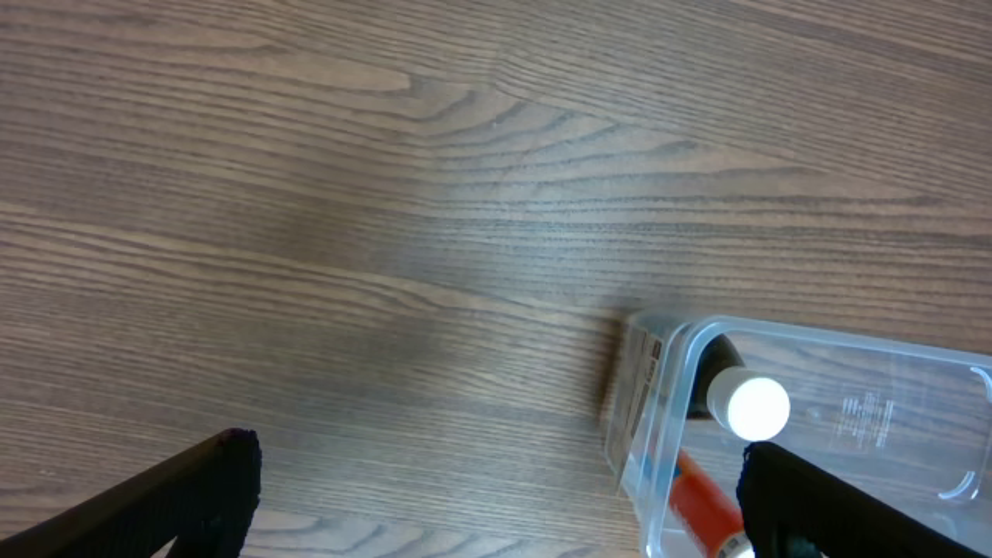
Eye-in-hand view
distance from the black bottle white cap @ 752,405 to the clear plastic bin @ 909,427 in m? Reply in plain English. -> The distance separating the black bottle white cap @ 752,405 and the clear plastic bin @ 909,427 is roughly 0.24m.
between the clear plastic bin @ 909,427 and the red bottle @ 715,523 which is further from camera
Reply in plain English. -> In terms of distance to the camera, between the clear plastic bin @ 909,427 and the red bottle @ 715,523 the larger belongs to the clear plastic bin.
